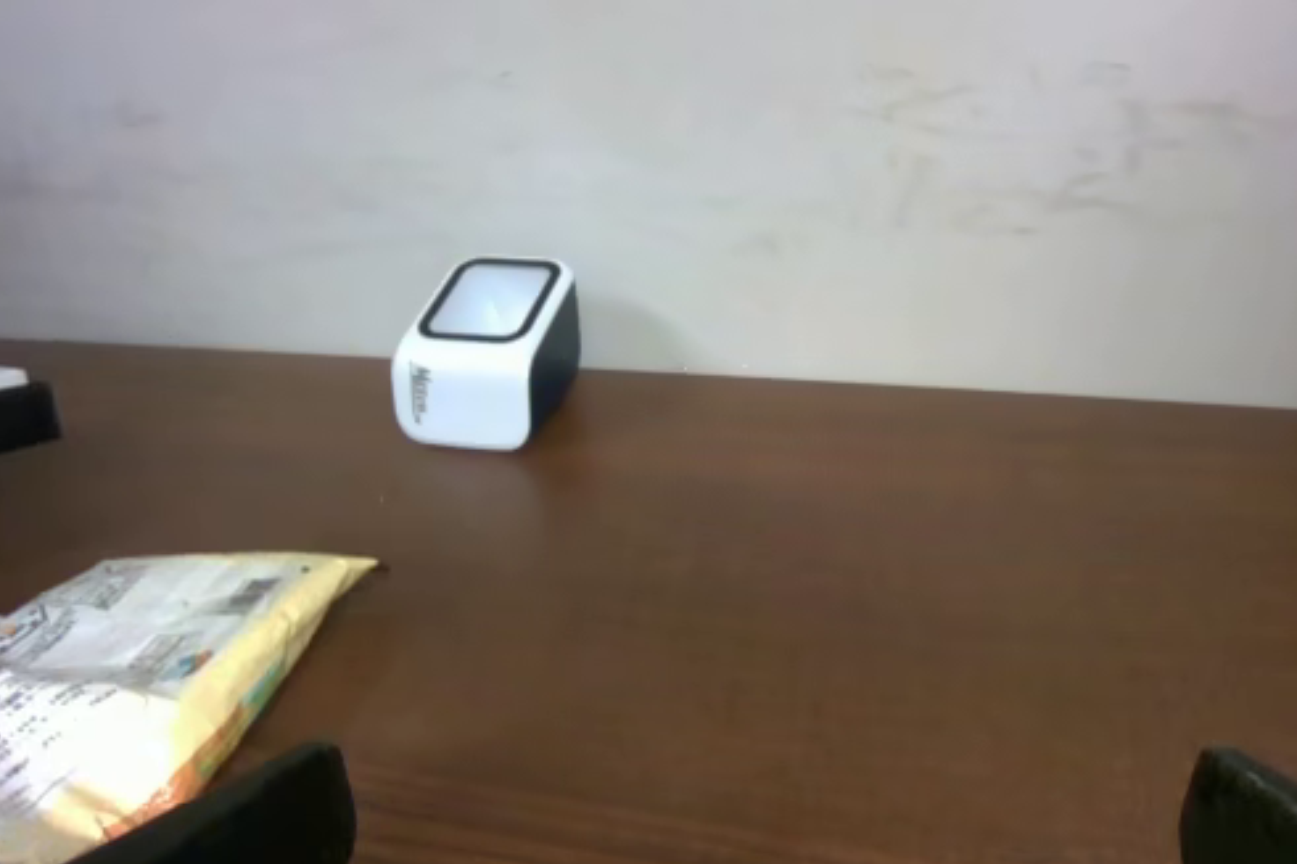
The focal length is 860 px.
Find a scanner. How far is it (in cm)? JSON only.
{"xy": [490, 355], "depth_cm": 51.4}
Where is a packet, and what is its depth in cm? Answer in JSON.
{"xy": [109, 659], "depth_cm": 31.6}
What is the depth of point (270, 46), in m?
0.575
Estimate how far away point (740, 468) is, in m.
0.519
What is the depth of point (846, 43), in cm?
52.6
